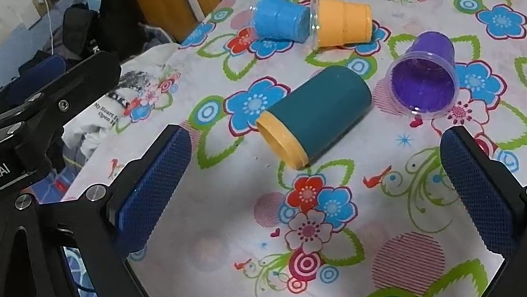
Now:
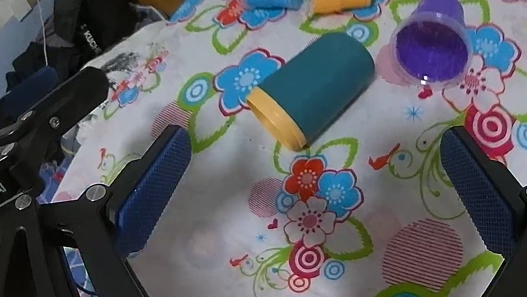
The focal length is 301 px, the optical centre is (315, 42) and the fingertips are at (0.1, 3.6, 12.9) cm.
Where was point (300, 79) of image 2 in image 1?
[305, 105]
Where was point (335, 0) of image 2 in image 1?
[338, 36]
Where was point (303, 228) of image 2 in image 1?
[303, 237]
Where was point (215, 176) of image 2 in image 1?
[222, 189]
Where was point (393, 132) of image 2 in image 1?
[386, 155]
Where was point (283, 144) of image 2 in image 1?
[287, 163]
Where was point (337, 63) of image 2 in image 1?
[338, 93]
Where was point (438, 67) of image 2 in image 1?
[428, 99]
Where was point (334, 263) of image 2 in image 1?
[329, 268]
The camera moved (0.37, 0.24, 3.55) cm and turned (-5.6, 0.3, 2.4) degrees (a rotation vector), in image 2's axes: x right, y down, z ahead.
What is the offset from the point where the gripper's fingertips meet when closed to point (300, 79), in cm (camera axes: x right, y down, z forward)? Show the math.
Match in image 1: (305, 105)
Lens distortion: small
Corrected for the turn = (305, 105) rotated by (5.6, -0.3, -2.4) degrees = (306, 75)
Shift in x = 306 - 300 = 6 px, too small to triangulate
Depth by eye ~ 24.7 cm
Right of the camera = (x - centre x) * depth / focal length = (300 - 315) * 24.7 / 301 = -1.2 cm
Down from the camera = (y - centre y) * depth / focal length = (79 - 42) * 24.7 / 301 = 3.0 cm
From the fingertips = (right, down, depth) - fingertips = (-1.2, 3.0, 24.7) - (0.1, 3.6, 12.9) = (-1.3, -0.6, 11.8) cm
Is that point where the fingertips would close? no
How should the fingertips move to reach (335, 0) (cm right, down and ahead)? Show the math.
Match in image 1: (338, 36)
Lens distortion: small
Corrected for the turn = (338, 36) rotated by (5.6, -0.3, -2.4) degrees = (336, 5)
Shift in y = 5 - 0 = 5 px, too small to triangulate
Depth by eye ~ 35.5 cm
Right of the camera = (x - centre x) * depth / focal length = (335 - 315) * 35.5 / 301 = 2.4 cm
Down from the camera = (y - centre y) * depth / focal length = (0 - 42) * 35.5 / 301 = -5.0 cm
From the fingertips = (right, down, depth) - fingertips = (2.4, -5.0, 35.5) - (0.1, 3.6, 12.9) = (2.3, -8.6, 22.6) cm
Is that point where the fingertips would close? no
